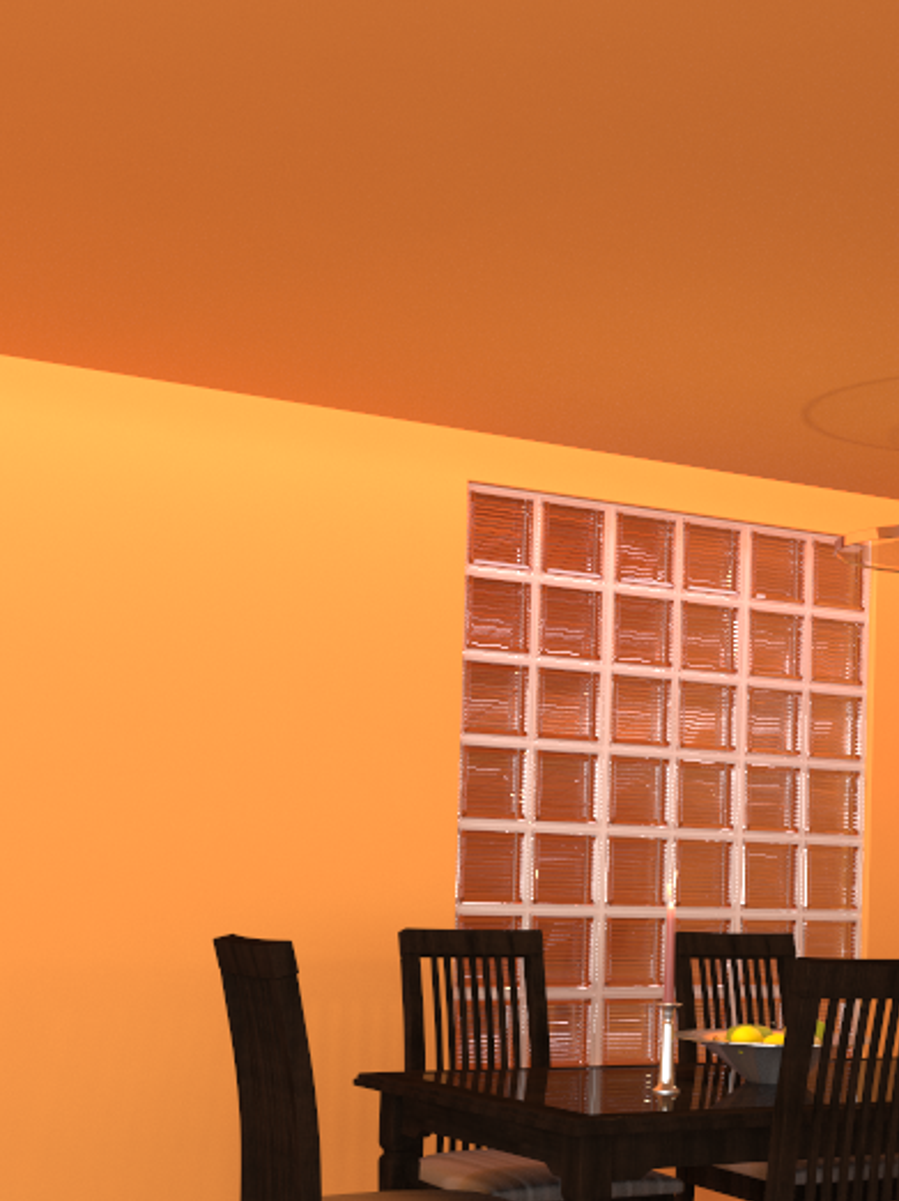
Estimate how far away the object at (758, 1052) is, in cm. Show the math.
Opposite edges: (685, 1038), (827, 1037)
Real span ≈ 23.1 cm
Apparent span = sqrt((827 - 685)^2 + (1038 - 1037)^2) = 142 px
Focal length ≈ 2040 px
Depth = focal length * real span / apparent span = 2040 * 23.1 / 142 = 331.9 cm
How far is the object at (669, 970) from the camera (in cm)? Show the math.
Opposite edges: (669, 870), (666, 1095)
Real span ≈ 34.2 cm
Apparent span = sqrt((669 - 666)^2 + (1095 - 870)^2) = 225 px
Depth = focal length * real span / apparent span = 2040 * 34.2 / 225 = 310.1 cm
